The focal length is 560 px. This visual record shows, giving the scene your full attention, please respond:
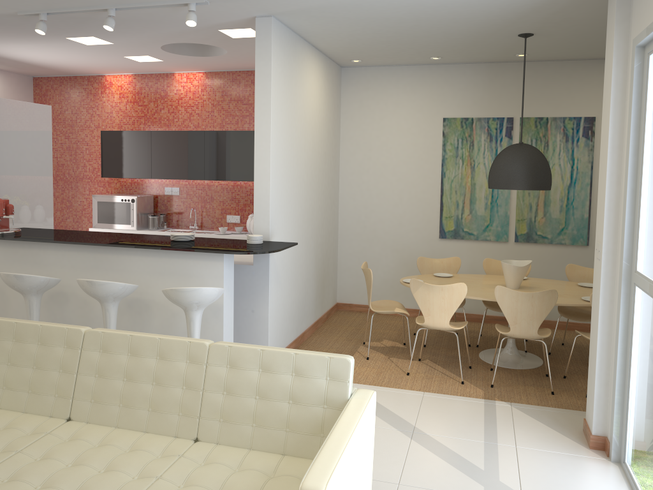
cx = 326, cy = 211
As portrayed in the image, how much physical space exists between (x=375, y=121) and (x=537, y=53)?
6.77 feet

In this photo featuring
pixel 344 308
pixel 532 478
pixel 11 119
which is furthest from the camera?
pixel 344 308

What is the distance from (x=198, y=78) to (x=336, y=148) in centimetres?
228

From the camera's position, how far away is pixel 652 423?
3072 mm

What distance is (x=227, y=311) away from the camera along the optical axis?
181 inches

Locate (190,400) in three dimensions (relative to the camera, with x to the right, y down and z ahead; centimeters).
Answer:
(-71, 99, 297)

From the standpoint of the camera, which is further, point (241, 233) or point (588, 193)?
point (241, 233)

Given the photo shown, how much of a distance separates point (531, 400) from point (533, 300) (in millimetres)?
822

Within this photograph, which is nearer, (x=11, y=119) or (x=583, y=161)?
(x=11, y=119)

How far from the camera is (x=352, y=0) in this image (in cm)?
445

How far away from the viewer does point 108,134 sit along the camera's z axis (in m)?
7.91

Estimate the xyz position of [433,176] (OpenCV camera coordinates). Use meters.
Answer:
(1.34, -0.44, 7.09)

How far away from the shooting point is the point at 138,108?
815cm

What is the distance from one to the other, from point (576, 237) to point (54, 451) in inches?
230

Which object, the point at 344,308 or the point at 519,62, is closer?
the point at 519,62

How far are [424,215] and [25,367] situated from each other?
4.97 metres

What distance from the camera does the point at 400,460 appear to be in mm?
3633

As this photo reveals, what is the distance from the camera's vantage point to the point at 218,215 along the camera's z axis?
26.0ft

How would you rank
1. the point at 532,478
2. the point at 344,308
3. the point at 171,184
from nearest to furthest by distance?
the point at 532,478
the point at 344,308
the point at 171,184

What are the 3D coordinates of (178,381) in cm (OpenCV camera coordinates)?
(-79, 91, 301)

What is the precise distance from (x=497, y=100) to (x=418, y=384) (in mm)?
3637

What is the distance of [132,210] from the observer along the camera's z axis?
7.75 meters

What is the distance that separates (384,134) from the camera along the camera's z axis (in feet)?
23.7
